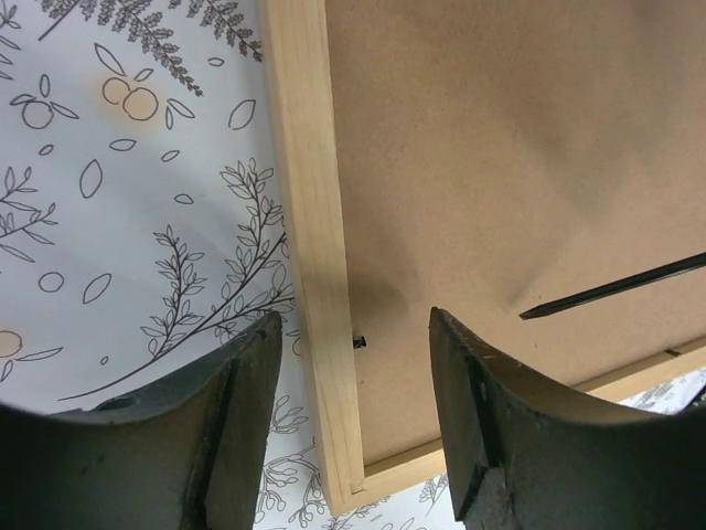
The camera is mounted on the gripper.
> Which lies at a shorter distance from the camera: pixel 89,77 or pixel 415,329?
Pixel 89,77
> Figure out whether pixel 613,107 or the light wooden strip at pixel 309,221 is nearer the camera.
The light wooden strip at pixel 309,221
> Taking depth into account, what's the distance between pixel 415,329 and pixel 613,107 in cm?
11.8 cm
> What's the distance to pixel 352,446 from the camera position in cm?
16.9 cm
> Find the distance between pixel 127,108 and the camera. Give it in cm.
11.5 cm
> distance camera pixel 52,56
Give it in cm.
10.6 cm
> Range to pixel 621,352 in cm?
22.3 cm
